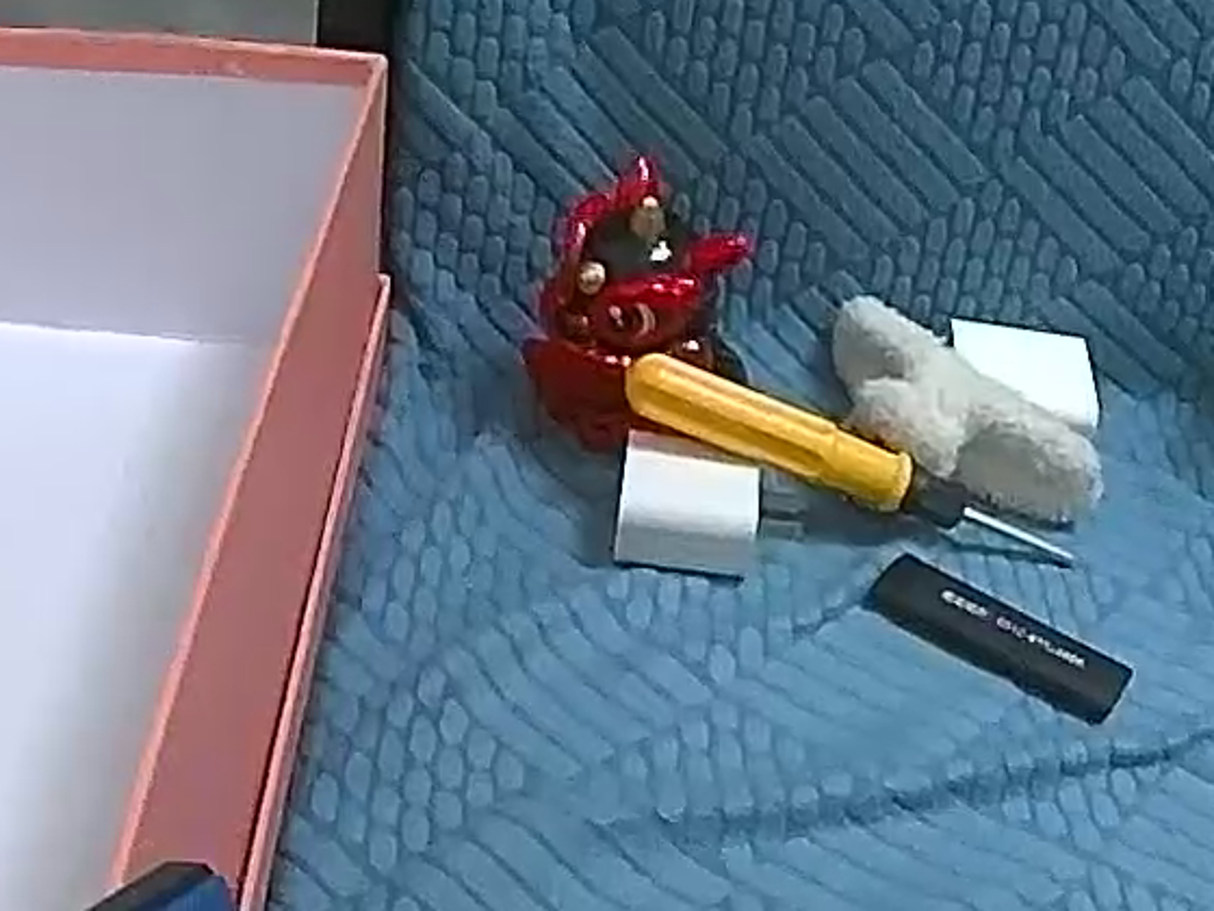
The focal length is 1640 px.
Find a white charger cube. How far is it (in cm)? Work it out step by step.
Position in the image: (688, 506)
Edge pixels: (619, 496), (761, 515)
Span in pixels = √((761 - 619)² + (515 - 496)²) = 143 px
Physical span ≈ 4.4 cm
Depth = focal length · physical span / span in pixels = 1640 · 4.4 / 143 = 50.5 cm
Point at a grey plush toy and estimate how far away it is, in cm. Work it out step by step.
Position in the image: (961, 419)
Edge pixels: (826, 339), (1091, 505)
Span in pixels = √((1091 - 826)² + (505 - 339)²) = 313 px
Physical span ≈ 11.2 cm
Depth = focal length · physical span / span in pixels = 1640 · 11.2 / 313 = 58.7 cm
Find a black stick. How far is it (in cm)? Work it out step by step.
Position in the image: (1004, 634)
Edge pixels: (878, 576), (1120, 702)
Span in pixels = √((1120 - 878)² + (702 - 576)²) = 273 px
Physical span ≈ 8.7 cm
Depth = focal length · physical span / span in pixels = 1640 · 8.7 / 273 = 52.3 cm
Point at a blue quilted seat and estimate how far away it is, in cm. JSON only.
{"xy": [775, 877], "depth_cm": 43.3}
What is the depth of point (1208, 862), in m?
0.457
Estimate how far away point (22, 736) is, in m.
0.422
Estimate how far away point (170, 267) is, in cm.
53.9
